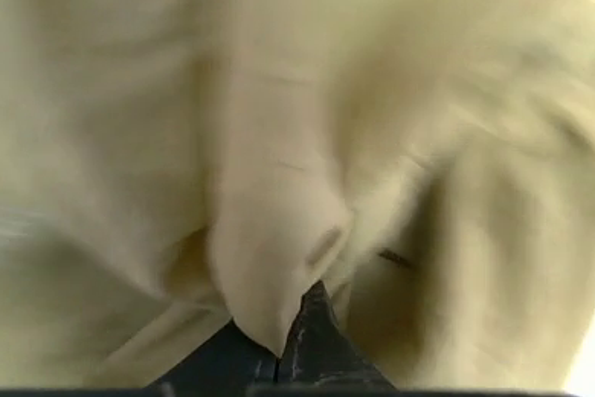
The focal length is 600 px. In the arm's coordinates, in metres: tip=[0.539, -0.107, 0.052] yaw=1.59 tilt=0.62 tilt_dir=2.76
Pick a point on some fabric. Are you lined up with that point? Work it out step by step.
Fabric: pixel (257, 72)
Spot straight below the gripper: (272, 252)
Gap right in the image ≈ -0.004 m
Gap up in the image ≈ 0.051 m
Image right, in the arm's axes = (cos(yaw), sin(yaw)) = (cos(1.59), sin(1.59)) = (-0.019, 1.000)
Image up, in the arm's axes = (-sin(yaw), cos(yaw)) = (-1.000, -0.019)
Move = gap right * image right + gap up * image up = -0.004 * (-0.019, 1.000) + 0.051 * (-1.000, -0.019) = (-0.051, -0.005) m
Goal = tip + move = (0.539, -0.107) + (-0.051, -0.005) = (0.488, -0.112) m
Length of the move = sqrt((-0.051)^2 + (-0.005)^2) = 0.051 m
Lined up (within 0.02 m)? 0.051 >= 0.02, so no
